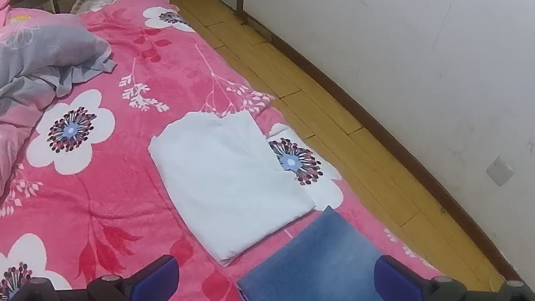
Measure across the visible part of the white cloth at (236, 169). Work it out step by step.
Physical span ~ 21.4 cm
Endpoints: (176, 208), (270, 147)
Span in the image = sqrt((270 - 176)**2 + (208 - 147)**2) = 112 px
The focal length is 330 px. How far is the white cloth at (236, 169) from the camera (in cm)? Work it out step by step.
Distance = focal length * physical span / span in the image = 330 * 21.4 / 112 = 63.1 cm
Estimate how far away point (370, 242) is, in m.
0.531
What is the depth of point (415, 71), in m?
1.160
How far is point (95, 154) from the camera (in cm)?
63.7
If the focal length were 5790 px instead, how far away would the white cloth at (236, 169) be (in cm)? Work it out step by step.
Distance = focal length * physical span / span in the image = 5790 * 21.4 / 112 = 1106.3 cm
